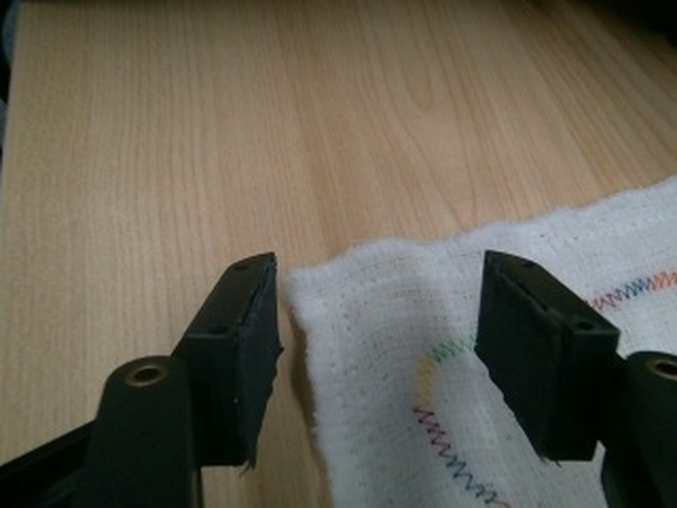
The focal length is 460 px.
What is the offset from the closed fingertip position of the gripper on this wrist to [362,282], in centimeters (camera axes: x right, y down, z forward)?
(-0.3, 0.1, 1.1)

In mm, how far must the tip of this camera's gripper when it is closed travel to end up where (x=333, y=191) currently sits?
35

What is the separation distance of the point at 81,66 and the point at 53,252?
0.065 m

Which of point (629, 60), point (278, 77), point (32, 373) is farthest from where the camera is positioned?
point (629, 60)

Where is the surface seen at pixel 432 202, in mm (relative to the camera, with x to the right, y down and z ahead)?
(28, -15, 136)

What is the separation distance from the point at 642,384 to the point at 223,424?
0.190 feet

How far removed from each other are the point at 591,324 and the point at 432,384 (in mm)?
54

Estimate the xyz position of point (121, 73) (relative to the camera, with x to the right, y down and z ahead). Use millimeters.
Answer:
(-68, -57, 144)

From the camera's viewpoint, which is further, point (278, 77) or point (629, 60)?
point (629, 60)

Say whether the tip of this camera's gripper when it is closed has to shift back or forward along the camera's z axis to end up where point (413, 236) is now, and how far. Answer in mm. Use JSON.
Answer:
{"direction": "forward", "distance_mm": 18}

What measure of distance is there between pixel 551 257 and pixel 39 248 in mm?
139

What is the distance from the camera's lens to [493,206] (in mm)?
138

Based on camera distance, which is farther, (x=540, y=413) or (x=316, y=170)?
(x=316, y=170)

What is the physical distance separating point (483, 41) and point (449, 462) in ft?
0.479

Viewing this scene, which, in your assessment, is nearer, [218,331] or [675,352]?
[218,331]

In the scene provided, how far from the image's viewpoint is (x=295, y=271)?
12.2 centimetres

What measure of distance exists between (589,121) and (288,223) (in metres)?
0.112

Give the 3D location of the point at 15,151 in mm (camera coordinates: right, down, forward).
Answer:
(-90, -29, 128)

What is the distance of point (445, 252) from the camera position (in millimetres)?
130

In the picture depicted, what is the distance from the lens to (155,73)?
5.74 inches

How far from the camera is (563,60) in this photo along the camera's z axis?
17.1 centimetres

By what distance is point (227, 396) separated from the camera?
0.217 ft

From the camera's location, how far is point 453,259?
0.129 metres

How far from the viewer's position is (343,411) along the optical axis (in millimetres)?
108

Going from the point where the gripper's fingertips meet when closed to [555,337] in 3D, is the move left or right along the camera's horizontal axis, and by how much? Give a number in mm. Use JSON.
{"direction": "right", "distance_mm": 22}

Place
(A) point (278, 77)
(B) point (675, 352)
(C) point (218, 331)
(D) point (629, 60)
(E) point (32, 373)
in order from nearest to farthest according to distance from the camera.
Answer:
(C) point (218, 331)
(E) point (32, 373)
(B) point (675, 352)
(A) point (278, 77)
(D) point (629, 60)

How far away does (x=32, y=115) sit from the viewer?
0.134 m
